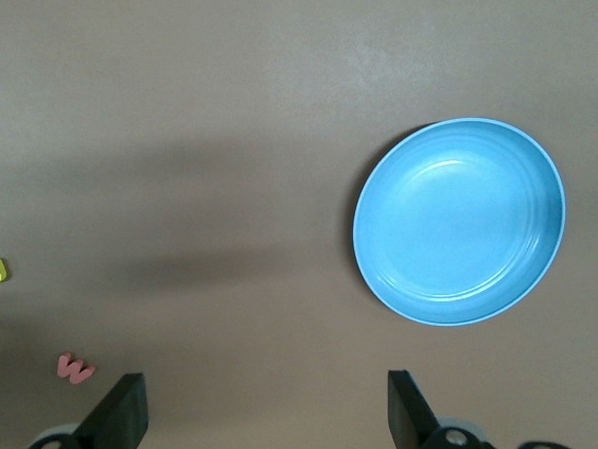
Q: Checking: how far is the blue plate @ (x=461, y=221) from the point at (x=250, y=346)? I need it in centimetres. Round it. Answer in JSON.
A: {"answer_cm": 25}
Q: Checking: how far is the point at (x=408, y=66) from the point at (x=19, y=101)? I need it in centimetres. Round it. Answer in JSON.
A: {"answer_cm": 34}
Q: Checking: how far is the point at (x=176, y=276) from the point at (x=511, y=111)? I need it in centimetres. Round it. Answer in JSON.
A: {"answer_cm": 35}
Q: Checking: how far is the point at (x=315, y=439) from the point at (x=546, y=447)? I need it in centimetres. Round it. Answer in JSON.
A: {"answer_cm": 41}
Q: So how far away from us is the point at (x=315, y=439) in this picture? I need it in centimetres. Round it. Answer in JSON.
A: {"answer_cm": 46}
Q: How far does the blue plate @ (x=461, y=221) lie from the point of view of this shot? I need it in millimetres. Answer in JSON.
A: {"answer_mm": 394}
